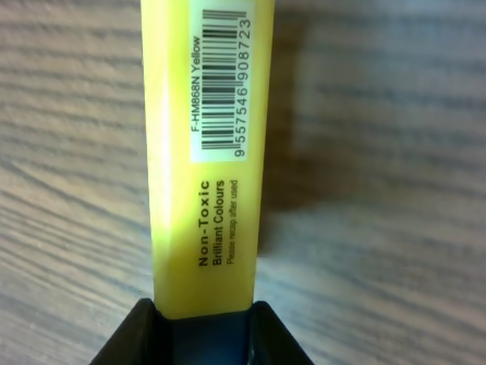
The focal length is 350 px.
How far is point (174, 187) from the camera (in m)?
0.073
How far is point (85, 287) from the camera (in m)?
0.156
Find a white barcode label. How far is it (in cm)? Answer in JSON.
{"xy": [222, 16], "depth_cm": 6.7}
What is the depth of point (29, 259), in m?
0.160
